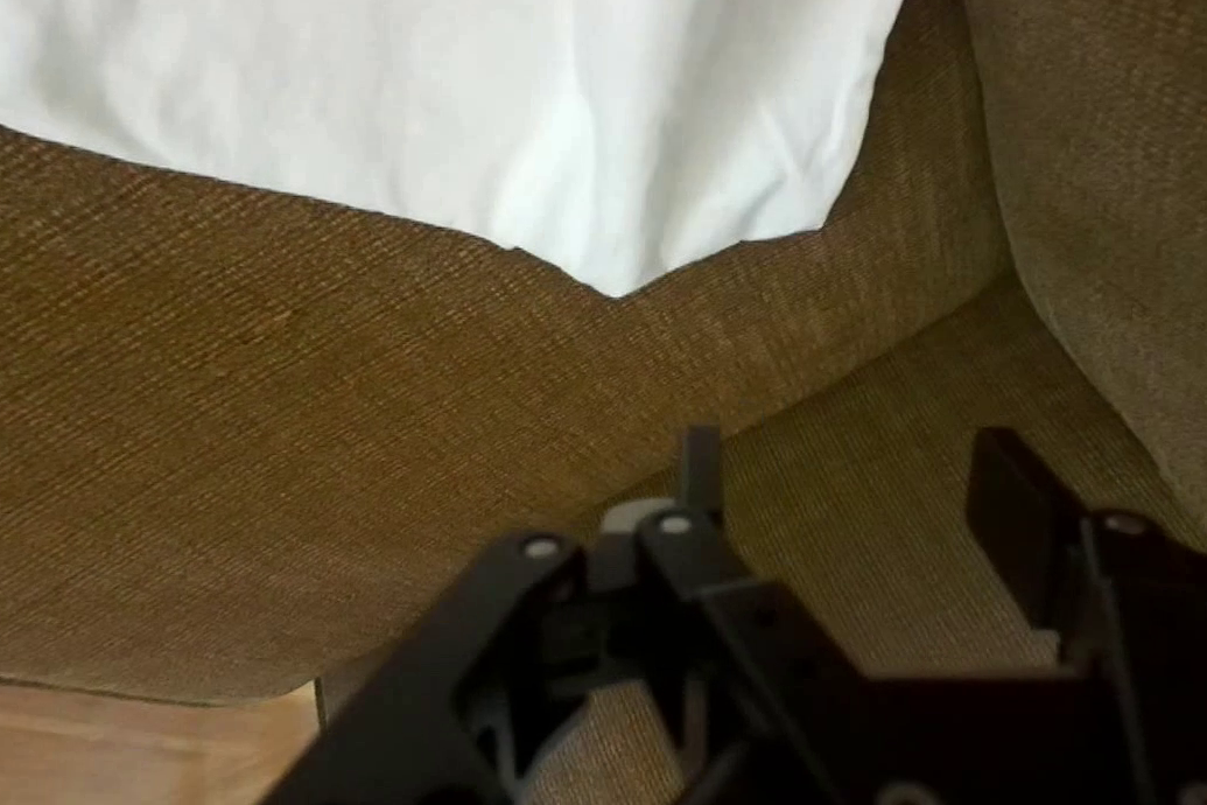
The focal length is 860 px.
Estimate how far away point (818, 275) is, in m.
0.449
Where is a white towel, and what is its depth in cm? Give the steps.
Pixel: (439, 96)
Edge pixels: (21, 132), (863, 132)
Size in the image = 863 - 21 = 842 px
Physical size: about 26.9 cm
Depth = focal length * physical size / size in the image = 860 * 26.9 / 842 = 27.5 cm
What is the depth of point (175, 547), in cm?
41.9
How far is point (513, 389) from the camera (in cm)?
42.8
